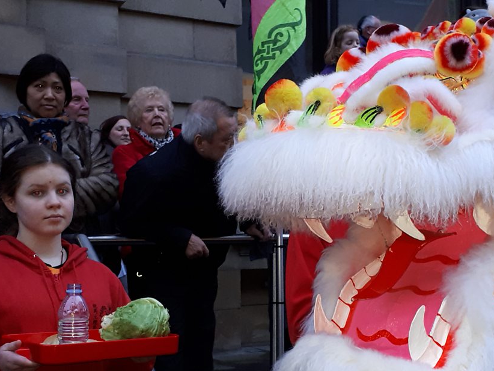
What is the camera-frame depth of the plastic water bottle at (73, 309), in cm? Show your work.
Opposite edges: (74, 283), (73, 343)
True size across the view ≈ 17.1 cm
Apparent size = sqrt((74 - 73)^2 + (343 - 283)^2) = 60 px
Focal length ≈ 840 px
Distance from the camera = focal length * true size / apparent size = 840 * 17.1 / 60 = 239.4 cm
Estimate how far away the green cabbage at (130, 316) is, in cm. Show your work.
Opposite edges: (101, 321), (170, 316)
True size across the view ≈ 19.8 cm
Apparent size = sqrt((170 - 101)^2 + (321 - 316)^2) = 69 px
Distance from the camera = focal length * true size / apparent size = 840 * 19.8 / 69 = 241.0 cm
